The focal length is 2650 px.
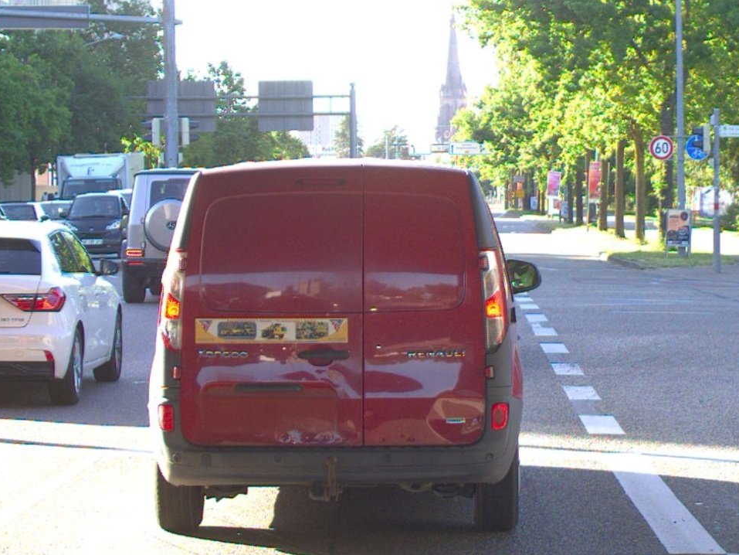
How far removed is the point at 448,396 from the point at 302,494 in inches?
31.3

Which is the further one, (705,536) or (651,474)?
(651,474)

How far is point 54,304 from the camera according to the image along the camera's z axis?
1985 centimetres

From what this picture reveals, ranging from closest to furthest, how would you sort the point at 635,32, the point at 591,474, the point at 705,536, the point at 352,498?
the point at 352,498 → the point at 705,536 → the point at 591,474 → the point at 635,32

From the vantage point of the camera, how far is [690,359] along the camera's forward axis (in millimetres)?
26033

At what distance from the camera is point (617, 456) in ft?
54.4

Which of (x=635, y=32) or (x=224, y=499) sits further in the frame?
(x=635, y=32)

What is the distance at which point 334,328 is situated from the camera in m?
11.9

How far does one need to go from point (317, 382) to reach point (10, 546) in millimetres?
1571

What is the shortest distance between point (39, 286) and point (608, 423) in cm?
434

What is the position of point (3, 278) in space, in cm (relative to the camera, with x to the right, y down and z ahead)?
(-271, 1, 1972)

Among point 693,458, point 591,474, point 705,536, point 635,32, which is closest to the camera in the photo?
point 705,536

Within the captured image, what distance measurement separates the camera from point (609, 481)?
15.2 meters

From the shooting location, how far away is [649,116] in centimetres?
7860

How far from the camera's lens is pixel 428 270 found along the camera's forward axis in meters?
11.9

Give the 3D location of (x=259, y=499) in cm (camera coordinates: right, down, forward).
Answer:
(-52, 105, 1263)

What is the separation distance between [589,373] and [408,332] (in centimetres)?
1261

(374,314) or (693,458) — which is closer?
(374,314)

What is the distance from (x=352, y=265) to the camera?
11.9 metres

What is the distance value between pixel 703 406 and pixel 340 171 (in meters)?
9.09

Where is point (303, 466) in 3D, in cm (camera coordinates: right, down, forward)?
(-30, 84, 1179)

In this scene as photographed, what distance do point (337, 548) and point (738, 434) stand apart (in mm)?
6747

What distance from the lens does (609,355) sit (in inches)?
1038
